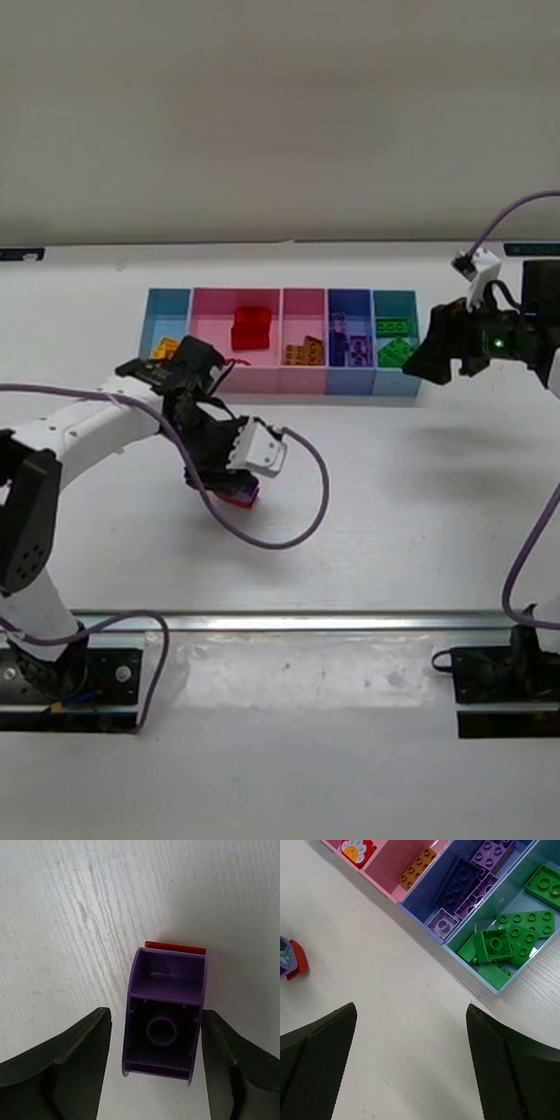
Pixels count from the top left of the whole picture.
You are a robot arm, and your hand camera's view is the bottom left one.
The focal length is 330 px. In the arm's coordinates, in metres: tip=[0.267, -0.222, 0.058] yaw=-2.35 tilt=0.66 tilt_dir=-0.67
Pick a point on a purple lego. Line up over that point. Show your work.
Purple lego: at (163, 1027)
Where the gripper would land: (154, 1016)
Error right in the picture ≈ 0.005 m
Error up in the picture ≈ -0.002 m
Picture right, in the arm's axes = (cos(yaw), sin(yaw)) = (cos(-2.35), sin(-2.35)) = (-0.703, -0.711)
Picture up, in the arm's axes = (-sin(yaw), cos(yaw)) = (0.711, -0.703)
Move = error right × picture right + error up × picture up = 0.005 × (-0.703, -0.711) + (-0.002) × (0.711, -0.703) = (-0.005, -0.002) m
Goal = tip + move = (0.267, -0.222) + (-0.005, -0.002) = (0.262, -0.224) m
Distance to move = √((-0.005)² + (-0.002)²) = 0.005 m
Lined up before the move (within 0.02 m)? 0.005 < 0.02, so yes
